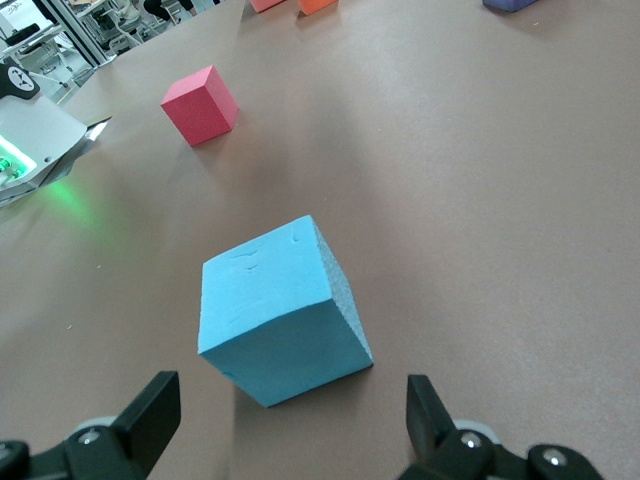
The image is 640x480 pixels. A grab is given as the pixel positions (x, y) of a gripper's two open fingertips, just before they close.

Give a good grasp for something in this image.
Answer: [[222, 383], [347, 254]]

